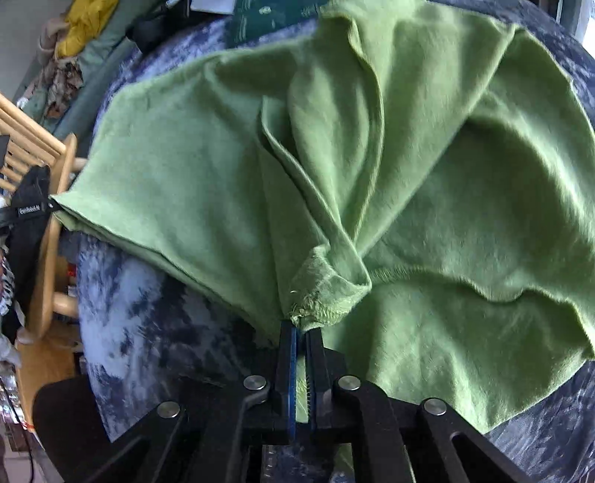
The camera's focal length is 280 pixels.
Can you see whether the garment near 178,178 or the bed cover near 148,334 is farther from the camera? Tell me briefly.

My answer is the bed cover.

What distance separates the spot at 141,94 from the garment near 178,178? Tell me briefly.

roughly 14.5 centimeters

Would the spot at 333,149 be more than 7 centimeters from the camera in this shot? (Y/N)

Y.

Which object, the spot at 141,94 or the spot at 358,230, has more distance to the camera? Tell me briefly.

The spot at 141,94, I'd say.

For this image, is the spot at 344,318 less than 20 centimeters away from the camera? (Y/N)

Y.

